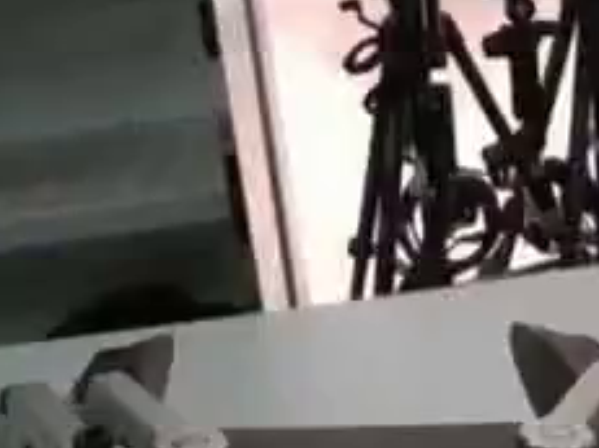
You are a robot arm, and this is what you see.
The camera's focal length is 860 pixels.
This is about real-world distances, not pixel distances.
Measured point to point, the point at x=563, y=255 and the point at x=162, y=192 are 0.58 metres apart.
Measured point to point, the point at x=317, y=221 and the point at x=535, y=99 are 0.51 metres apart.
Measured point to point, the point at x=299, y=123 and the point at x=353, y=123 are 0.10 metres apart.
From the look of it, the point at x=317, y=221 is 1.53 metres from the camera.
The estimated depth of the point at x=353, y=123 from the camera is 1.50 metres.
